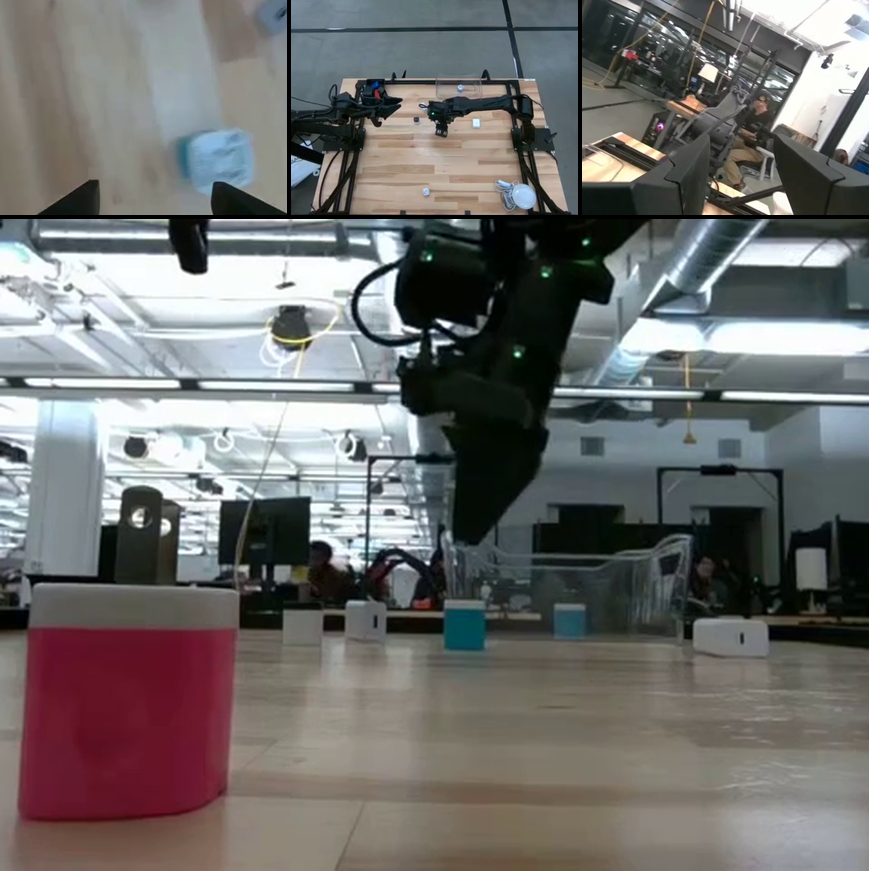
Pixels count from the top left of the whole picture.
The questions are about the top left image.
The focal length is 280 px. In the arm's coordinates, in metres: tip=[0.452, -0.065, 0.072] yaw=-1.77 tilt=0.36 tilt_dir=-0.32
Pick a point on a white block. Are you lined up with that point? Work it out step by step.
White block: at (286, 5)
Going straight down, the gripper lands at: (140, 171)
Offset right in the picture ~ 0.086 m
Offset up in the picture ~ 0.102 m
Picture right, in the arm's axes = (cos(yaw), sin(yaw)) = (cos(-1.77), sin(-1.77)) = (-0.198, -0.980)
Picture up, in the arm's axes = (-sin(yaw), cos(yaw)) = (0.980, -0.198)
Move = offset right * picture right + offset up * picture up = 0.086 * (-0.198, -0.980) + 0.102 * (0.980, -0.198) = (0.083, -0.104) m
New position = tip + move = (0.452, -0.065) + (0.083, -0.104) = (0.535, -0.169) m
Distance to move = sqrt(0.083**2 + (-0.104)**2) = 0.133 m
Lined up (within 0.02 m)? 0.133 >= 0.02, so no
